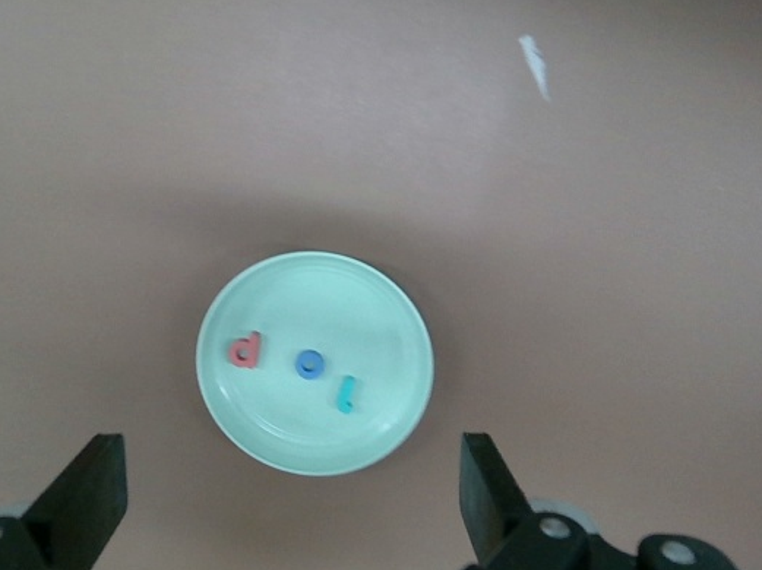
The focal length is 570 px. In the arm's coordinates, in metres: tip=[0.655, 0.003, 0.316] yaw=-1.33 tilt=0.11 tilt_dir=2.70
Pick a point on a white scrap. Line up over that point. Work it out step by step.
White scrap: pixel (536, 67)
Where the gripper would land: (344, 238)
Gap right in the picture: about 0.155 m
Gap up in the picture: about 0.138 m
Picture right, in the arm's axes = (cos(yaw), sin(yaw)) = (cos(-1.33), sin(-1.33)) = (0.238, -0.971)
Picture up, in the arm's axes = (-sin(yaw), cos(yaw)) = (0.971, 0.238)
Move = gap right * picture right + gap up * picture up = 0.155 * (0.238, -0.971) + 0.138 * (0.971, 0.238) = (0.171, -0.118) m
New position = tip + move = (0.655, 0.003) + (0.171, -0.118) = (0.826, -0.115) m
Distance to move = sqrt(0.171^2 + (-0.118)^2) = 0.208 m
Lined up before the move (within 0.02 m)? 0.208 >= 0.02, so no
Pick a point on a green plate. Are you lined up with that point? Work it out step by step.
Green plate: pixel (296, 427)
Where the gripper would land: (344, 238)
Gap right in the picture: about -0.046 m
Gap up in the picture: about -0.170 m
Picture right, in the arm's axes = (cos(yaw), sin(yaw)) = (cos(-1.33), sin(-1.33)) = (0.238, -0.971)
Picture up, in the arm's axes = (-sin(yaw), cos(yaw)) = (0.971, 0.238)
Move = gap right * picture right + gap up * picture up = -0.046 * (0.238, -0.971) + (-0.170) * (0.971, 0.238) = (-0.176, 0.004) m
New position = tip + move = (0.655, 0.003) + (-0.176, 0.004) = (0.479, 0.007) m
Distance to move = sqrt((-0.176)^2 + 0.004^2) = 0.176 m
Lined up (within 0.02 m)? 0.176 >= 0.02, so no
